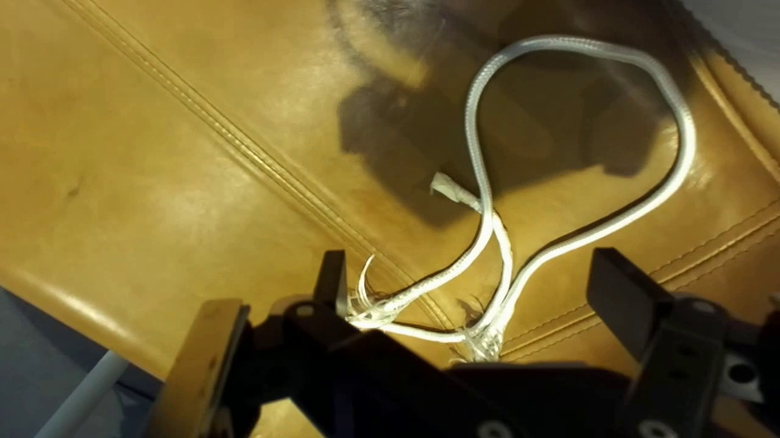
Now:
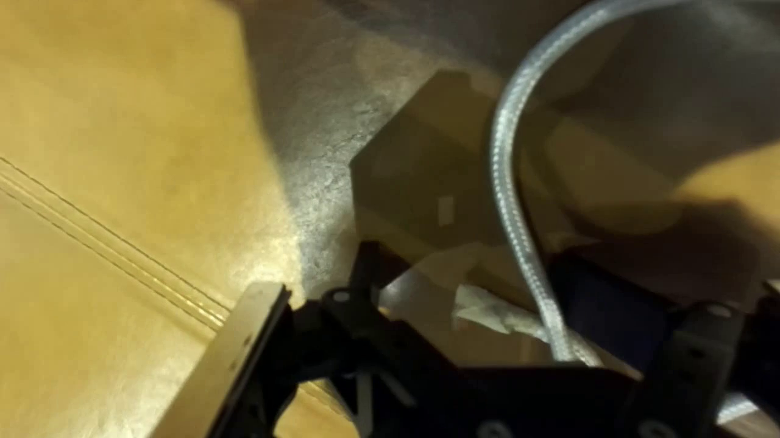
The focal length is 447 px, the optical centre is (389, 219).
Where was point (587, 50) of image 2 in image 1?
[528, 53]
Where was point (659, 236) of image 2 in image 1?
[546, 160]
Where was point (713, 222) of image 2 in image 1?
[574, 156]
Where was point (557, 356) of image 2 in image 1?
[481, 217]
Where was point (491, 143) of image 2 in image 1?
[468, 95]
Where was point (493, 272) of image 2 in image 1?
[456, 167]
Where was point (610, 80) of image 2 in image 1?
[537, 72]
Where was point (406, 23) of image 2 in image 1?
[434, 17]
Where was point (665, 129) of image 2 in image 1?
[559, 104]
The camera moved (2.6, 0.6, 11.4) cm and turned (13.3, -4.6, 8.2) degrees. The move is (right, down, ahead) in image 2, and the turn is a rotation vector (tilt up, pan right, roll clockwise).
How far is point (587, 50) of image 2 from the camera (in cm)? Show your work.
Same point in image 1: (528, 53)
Lens distortion: small
Without the rotation = (528, 53) rotated by (-13.3, 4.6, -8.2) degrees = (541, 141)
Shift in y = 141 - 50 = 91 px
Pixels from centre = 141 - 219 = -78 px
Depth = (focal length * move down - pixels from centre * move ahead) / shift = (447 * 0.6 - (-78) * 11.4) / 91 = (268.2 - (-889.2)) / 91 = 1157.4 / 91 = 12.7 cm
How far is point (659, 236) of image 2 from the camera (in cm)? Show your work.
Same point in image 1: (546, 160)
Lens distortion: small
Without the rotation = (546, 160) rotated by (-13.3, 4.6, -8.2) degrees = (583, 239)
Shift in x = 583 - 659 = -76 px
Pixels from centre = 583 - 389 = 194 px
Depth = (focal length * move right - pixels from centre * move ahead) / shift = (447 * 2.6 - 194 * 11.4) / (-76) = (1162.2 - 2211.6) / (-76) = -1049.4 / (-76) = 13.8 cm
